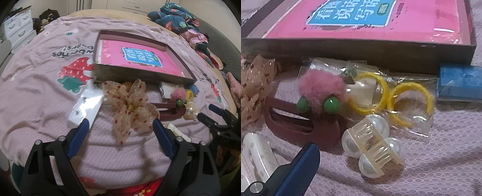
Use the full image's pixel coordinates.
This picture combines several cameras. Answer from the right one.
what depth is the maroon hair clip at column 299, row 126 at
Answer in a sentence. The range from the camera to the maroon hair clip at column 299, row 126 is 18 cm.
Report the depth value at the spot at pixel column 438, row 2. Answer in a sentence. Judging by eye, the spot at pixel column 438, row 2 is 27 cm from the camera.
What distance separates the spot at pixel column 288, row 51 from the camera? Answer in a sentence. The depth of the spot at pixel column 288, row 51 is 22 cm.
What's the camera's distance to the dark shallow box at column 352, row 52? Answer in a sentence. From the lens, the dark shallow box at column 352, row 52 is about 19 cm away.
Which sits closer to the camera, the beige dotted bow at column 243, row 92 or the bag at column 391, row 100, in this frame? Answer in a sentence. Depth-wise, of the beige dotted bow at column 243, row 92 and the bag at column 391, row 100, the nearer is the bag.
